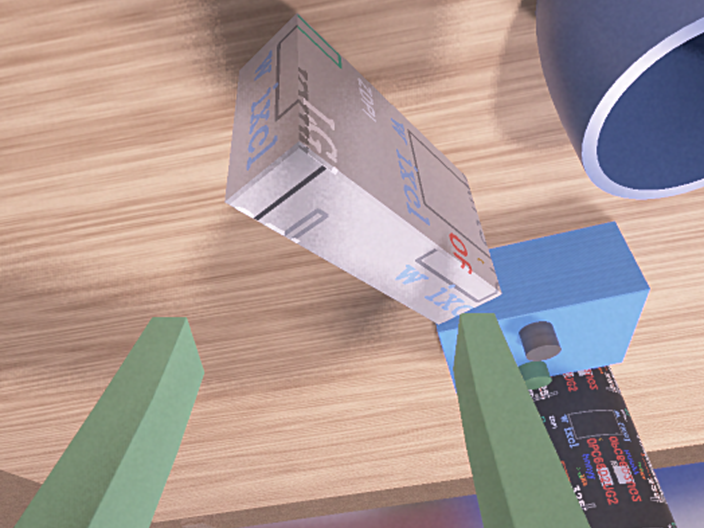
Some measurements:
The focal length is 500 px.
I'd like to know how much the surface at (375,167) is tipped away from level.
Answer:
about 90°
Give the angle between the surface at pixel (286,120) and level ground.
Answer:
about 90°
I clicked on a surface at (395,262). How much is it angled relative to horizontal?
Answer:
about 0°
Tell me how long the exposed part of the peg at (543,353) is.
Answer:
about 0.4 inches
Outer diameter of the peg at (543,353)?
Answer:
about 0.6 inches
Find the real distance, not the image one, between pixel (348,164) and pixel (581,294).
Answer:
about 5.2 inches
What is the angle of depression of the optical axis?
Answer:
about 37°
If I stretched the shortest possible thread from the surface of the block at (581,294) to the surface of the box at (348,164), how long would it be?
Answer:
about 1.5 inches
